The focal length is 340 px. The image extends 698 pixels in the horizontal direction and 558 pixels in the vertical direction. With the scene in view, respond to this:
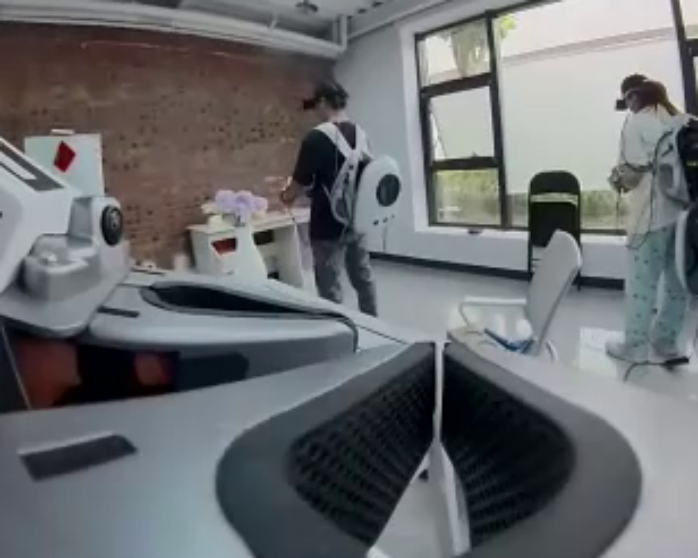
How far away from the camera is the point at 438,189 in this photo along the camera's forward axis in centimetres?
358.2

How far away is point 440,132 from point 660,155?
2587 millimetres

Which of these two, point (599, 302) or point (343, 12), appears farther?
point (343, 12)

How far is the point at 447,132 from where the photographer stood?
3.25 m

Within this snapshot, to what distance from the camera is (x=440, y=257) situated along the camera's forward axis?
136.78 inches

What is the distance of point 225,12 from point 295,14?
0.77 meters

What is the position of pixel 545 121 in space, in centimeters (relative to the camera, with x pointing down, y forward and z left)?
(-134.5, 243.2, -170.0)

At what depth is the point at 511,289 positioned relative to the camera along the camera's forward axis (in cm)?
274.6

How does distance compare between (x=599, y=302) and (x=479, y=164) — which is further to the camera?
(x=479, y=164)

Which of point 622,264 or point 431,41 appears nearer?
point 622,264

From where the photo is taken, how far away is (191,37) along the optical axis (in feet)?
8.94

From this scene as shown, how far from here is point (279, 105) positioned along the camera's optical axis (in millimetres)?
3478

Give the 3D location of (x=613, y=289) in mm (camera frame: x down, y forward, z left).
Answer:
(198, 2217, -2030)

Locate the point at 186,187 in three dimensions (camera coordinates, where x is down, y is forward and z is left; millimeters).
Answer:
(-779, 3144, 1545)

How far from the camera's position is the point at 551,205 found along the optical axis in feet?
7.47

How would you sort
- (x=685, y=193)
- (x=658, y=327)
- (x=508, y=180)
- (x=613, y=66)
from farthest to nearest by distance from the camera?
(x=508, y=180) → (x=613, y=66) → (x=658, y=327) → (x=685, y=193)

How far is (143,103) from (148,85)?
16.8 centimetres

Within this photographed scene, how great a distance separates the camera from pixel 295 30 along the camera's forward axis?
346.9 centimetres

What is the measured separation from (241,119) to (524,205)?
2959mm

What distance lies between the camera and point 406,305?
9.379ft

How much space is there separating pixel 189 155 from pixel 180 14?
4.081 ft

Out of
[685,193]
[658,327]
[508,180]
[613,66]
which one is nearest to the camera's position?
[685,193]

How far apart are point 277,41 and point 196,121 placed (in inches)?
45.74
